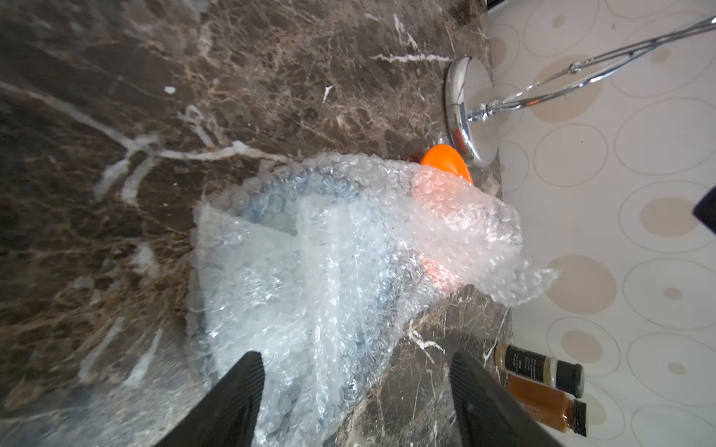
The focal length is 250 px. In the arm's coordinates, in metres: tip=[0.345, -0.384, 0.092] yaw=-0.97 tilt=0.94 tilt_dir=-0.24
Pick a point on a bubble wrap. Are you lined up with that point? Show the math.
Bubble wrap: pixel (279, 304)
Spot straight below the gripper: (286, 334)
Offset right in the image ≈ -0.003 m
Offset up in the image ≈ 0.014 m
Image right, in the arm's axes = (cos(yaw), sin(yaw)) = (cos(-0.97), sin(-0.97)) = (0.565, -0.825)
Image up, in the arm's axes = (-sin(yaw), cos(yaw)) = (0.825, 0.565)
Move = offset right · image right + offset up · image up = -0.003 · (0.565, -0.825) + 0.014 · (0.825, 0.565) = (0.010, 0.010) m
New position = tip + move = (0.345, -0.384) + (0.010, 0.010) = (0.355, -0.374) m
Distance to move = √(0.010² + 0.010²) = 0.014 m
Lined up (within 0.02 m)? 0.014 < 0.02, so yes
